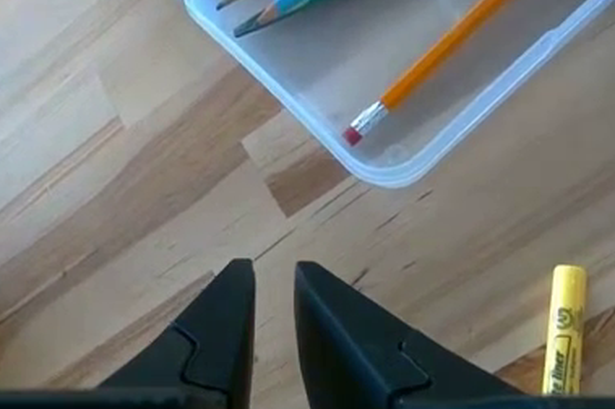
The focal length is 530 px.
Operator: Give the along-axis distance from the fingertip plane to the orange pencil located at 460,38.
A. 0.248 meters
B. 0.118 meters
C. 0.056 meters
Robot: B. 0.118 meters
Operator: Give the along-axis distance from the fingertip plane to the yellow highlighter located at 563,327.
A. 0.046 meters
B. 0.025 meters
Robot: A. 0.046 meters
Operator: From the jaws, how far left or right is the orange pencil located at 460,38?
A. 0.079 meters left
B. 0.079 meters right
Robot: B. 0.079 meters right
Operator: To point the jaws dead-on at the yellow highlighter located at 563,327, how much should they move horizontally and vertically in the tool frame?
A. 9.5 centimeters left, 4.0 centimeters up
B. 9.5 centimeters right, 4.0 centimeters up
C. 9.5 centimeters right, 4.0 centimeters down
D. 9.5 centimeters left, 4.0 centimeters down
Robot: C. 9.5 centimeters right, 4.0 centimeters down
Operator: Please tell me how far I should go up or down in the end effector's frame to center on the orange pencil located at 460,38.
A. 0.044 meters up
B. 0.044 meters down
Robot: A. 0.044 meters up
